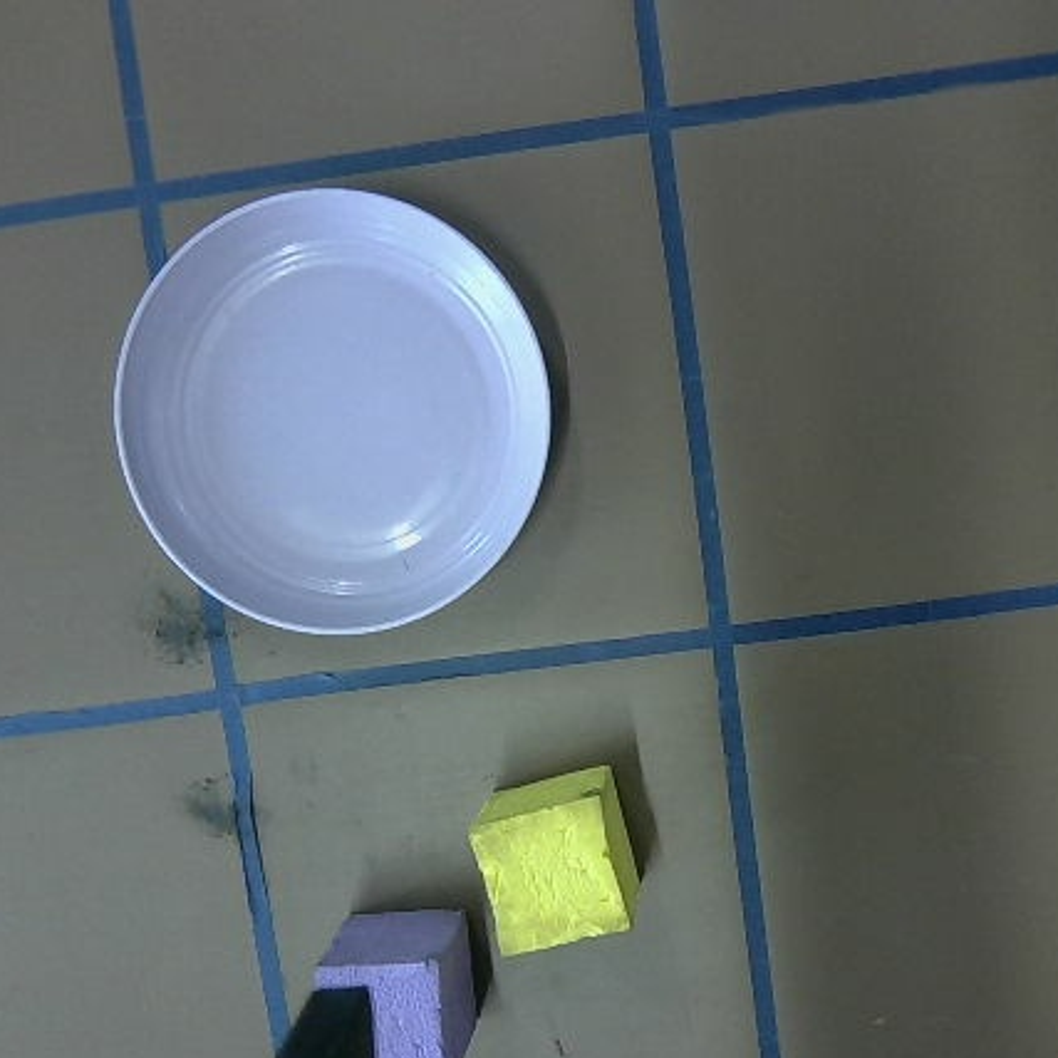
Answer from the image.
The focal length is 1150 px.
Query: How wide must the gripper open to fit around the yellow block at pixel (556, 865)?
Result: 6.9 cm.
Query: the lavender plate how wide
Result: 20.2 cm.
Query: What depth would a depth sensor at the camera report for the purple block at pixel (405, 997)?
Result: 50.2 cm.
